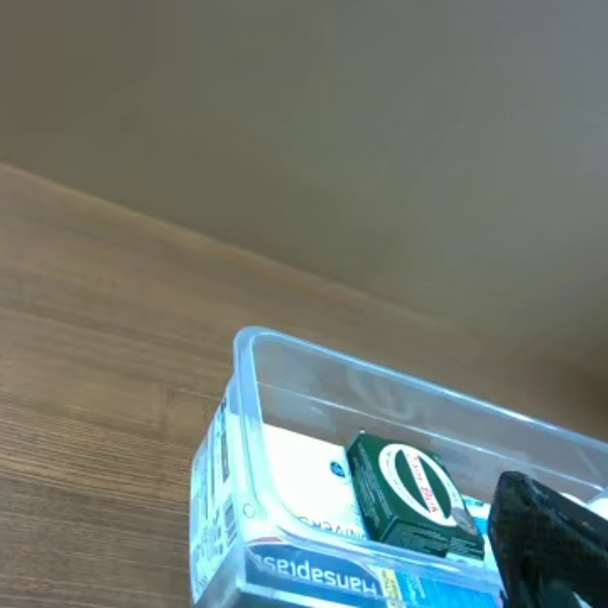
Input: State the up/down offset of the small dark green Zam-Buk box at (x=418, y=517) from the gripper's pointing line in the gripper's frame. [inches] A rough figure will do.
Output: 6 inches down
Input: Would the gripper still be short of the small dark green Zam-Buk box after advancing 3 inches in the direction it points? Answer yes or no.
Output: yes
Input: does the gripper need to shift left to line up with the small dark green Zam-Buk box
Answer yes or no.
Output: no
